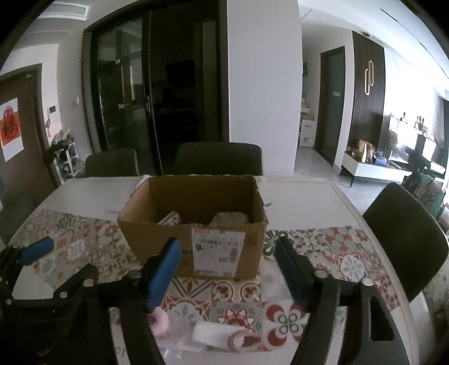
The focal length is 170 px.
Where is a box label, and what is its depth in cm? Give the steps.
Location: (217, 250)
Edge pixels: (192, 250), (240, 255)
Size in pixels = sqrt((240 - 192)**2 + (255 - 250)**2) = 48 px
Actual size ~ 7.4 cm
Distance = focal length * actual size / size in pixels = 170 * 7.4 / 48 = 26.2 cm
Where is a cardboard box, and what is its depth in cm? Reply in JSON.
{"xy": [197, 196], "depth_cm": 37.1}
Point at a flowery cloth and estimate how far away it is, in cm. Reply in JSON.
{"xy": [259, 304], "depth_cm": 26.2}
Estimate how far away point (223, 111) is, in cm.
127.9
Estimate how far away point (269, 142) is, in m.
1.406
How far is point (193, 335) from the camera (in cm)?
18.5
